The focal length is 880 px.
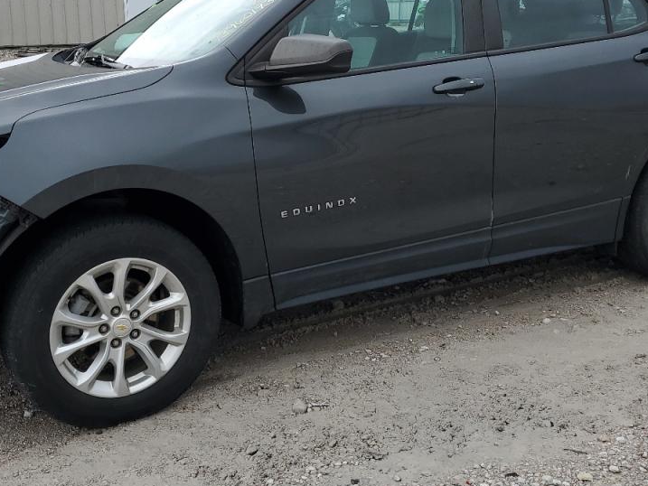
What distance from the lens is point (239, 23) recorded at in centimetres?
361

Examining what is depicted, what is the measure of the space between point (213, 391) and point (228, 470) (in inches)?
24.1

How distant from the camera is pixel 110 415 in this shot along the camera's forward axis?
3302 millimetres

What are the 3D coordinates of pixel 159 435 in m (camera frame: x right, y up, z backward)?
(-0.61, -0.71, -3.29)

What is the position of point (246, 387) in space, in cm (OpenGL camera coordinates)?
(-32, -60, -366)

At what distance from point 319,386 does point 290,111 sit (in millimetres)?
1132

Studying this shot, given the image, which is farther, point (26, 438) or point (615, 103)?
point (615, 103)

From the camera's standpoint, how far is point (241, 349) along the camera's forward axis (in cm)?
407

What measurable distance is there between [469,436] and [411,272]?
89 cm

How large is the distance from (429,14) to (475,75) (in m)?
0.34

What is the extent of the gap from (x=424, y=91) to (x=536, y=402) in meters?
1.36

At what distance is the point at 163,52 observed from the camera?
12.1ft

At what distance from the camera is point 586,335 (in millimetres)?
4110

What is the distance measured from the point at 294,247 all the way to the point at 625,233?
199cm

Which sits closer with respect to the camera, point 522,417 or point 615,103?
point 522,417

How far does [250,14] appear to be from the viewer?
3.62m

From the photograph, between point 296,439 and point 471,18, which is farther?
point 471,18

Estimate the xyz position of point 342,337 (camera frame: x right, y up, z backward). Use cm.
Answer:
(8, -44, -415)

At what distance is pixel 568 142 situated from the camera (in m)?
4.17

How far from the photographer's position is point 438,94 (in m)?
3.79

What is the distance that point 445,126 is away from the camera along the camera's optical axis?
3.81m
